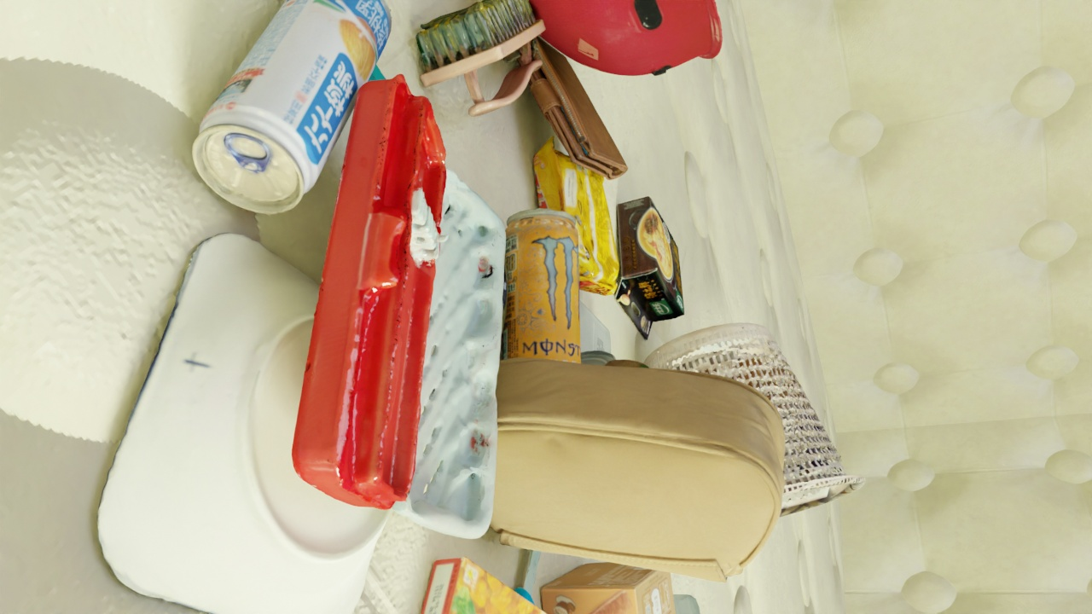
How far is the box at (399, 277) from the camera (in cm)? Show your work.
Opposite edges: (402, 75), (370, 508)
Physical span ~ 22.0 cm
Apparent span = sqrt((402 - 370)**2 + (508 - 75)**2) = 434 px
Focal length ~ 780 px
Distance from the camera = focal length * physical span / apparent span = 780 * 22.0 / 434 = 39.5 cm
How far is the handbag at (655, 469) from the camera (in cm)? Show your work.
Opposite edges: (495, 478), (784, 476)
Physical span ~ 18.4 cm
Apparent span = sqrt((784 - 495)**2 + (478 - 476)**2) = 289 px
Distance from the camera = focal length * physical span / apparent span = 780 * 18.4 / 289 = 49.7 cm
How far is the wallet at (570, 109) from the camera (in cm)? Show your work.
Opposite edges: (530, 42), (607, 178)
Physical span ~ 14.1 cm
Apparent span = sqrt((607 - 530)**2 + (178 - 42)**2) = 156 px
Distance from the camera = focal length * physical span / apparent span = 780 * 14.1 / 156 = 70.5 cm
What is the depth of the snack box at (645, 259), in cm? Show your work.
Opposite edges: (634, 199), (647, 338)
Physical span ~ 16.2 cm
Apparent span = sqrt((647 - 634)**2 + (338 - 199)**2) = 140 px
Distance from the camera = focal length * physical span / apparent span = 780 * 16.2 / 140 = 90.3 cm
